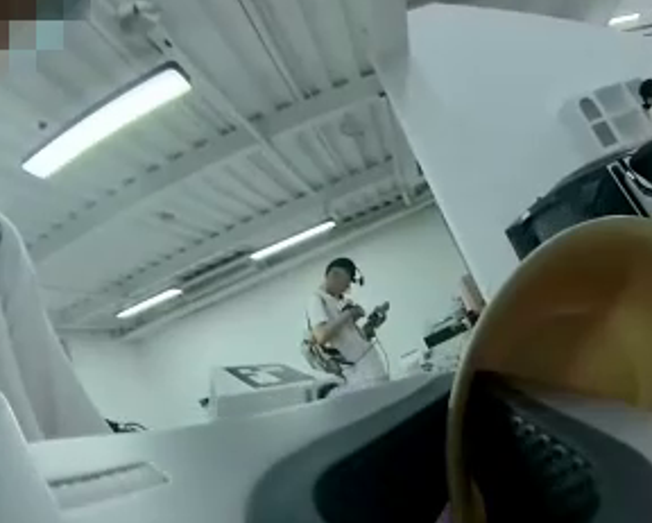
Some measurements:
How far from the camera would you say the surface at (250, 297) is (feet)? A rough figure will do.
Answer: approximately 17 feet
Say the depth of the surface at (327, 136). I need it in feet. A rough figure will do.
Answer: approximately 11 feet
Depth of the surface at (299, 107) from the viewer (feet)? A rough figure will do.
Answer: approximately 9 feet
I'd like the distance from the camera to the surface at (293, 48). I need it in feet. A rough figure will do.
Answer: approximately 7 feet
